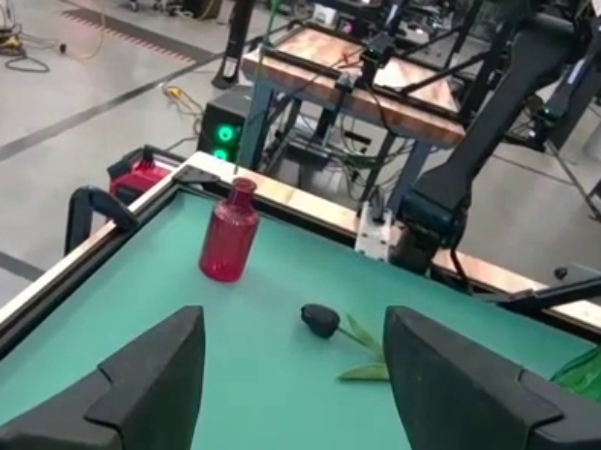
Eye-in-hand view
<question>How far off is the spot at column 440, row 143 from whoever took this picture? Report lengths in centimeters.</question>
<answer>Roughly 168.1 cm.</answer>
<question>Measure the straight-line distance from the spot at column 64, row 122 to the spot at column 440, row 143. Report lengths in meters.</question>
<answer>approx 2.248 m</answer>
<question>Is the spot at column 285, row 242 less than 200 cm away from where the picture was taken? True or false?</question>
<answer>true</answer>
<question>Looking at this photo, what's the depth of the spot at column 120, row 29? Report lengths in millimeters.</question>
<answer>Estimated at 4849 mm.</answer>
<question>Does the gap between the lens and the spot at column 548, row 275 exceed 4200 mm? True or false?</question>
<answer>false</answer>
